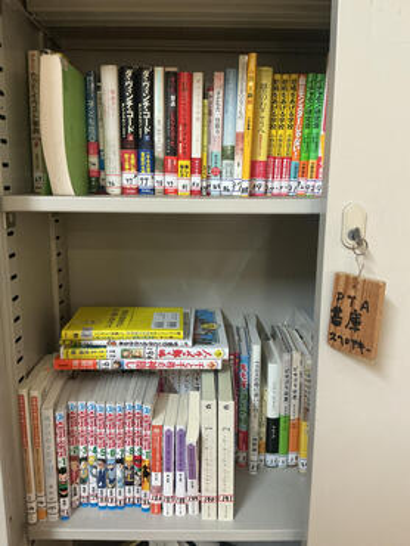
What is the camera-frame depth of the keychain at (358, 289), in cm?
53.6
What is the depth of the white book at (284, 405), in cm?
85.1
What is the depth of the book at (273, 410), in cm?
84.8
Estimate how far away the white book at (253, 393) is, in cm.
84.8
